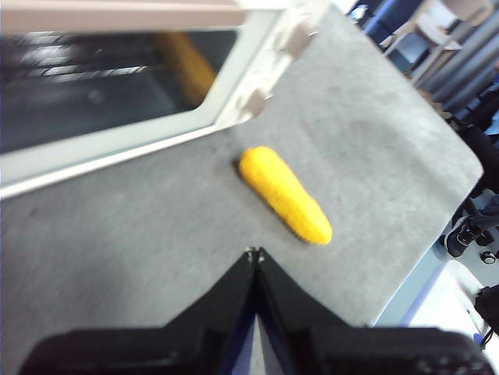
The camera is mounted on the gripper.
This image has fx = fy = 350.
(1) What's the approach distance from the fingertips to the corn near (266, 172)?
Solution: 25.7 centimetres.
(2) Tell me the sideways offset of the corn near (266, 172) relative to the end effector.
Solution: 1.1 centimetres to the right.
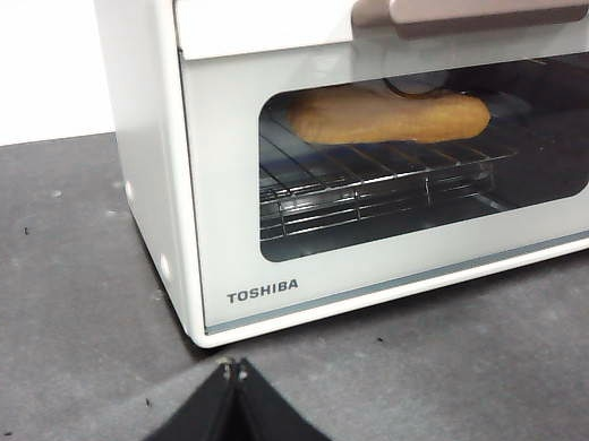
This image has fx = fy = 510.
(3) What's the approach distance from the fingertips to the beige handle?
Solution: 11.0 centimetres.
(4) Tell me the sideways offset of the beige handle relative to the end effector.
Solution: 6.6 centimetres to the right.
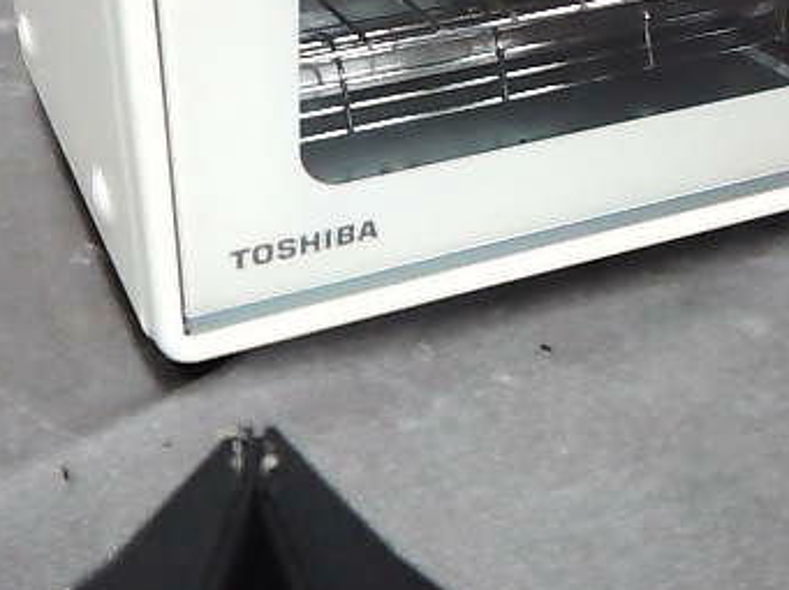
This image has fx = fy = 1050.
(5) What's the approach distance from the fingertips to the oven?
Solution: 14.2 centimetres.
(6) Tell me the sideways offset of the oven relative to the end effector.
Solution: 1.0 centimetres to the right.
